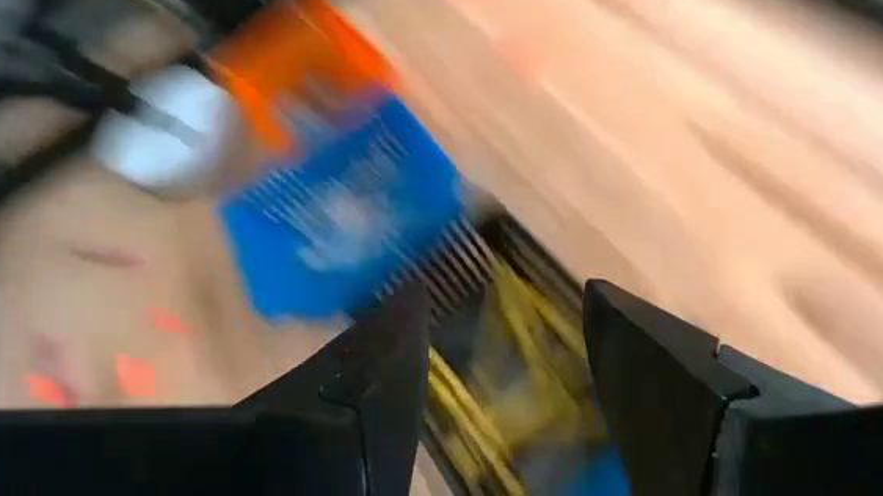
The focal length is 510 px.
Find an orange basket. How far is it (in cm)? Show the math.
Position in the image: (297, 49)
Opposite edges: (241, 107), (355, 31)
Span in the image = √((355 − 241)² + (107 − 31)²) = 137 px
Real span ≈ 11.9 cm
Distance from the camera = focal length × real span ÷ span in the image = 510 × 11.9 ÷ 137 = 44.3 cm
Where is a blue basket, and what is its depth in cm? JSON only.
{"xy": [342, 214], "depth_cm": 40.1}
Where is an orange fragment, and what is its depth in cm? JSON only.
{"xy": [134, 369], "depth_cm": 39.7}
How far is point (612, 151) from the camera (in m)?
0.365
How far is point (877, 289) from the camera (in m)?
0.272
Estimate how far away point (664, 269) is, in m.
0.313
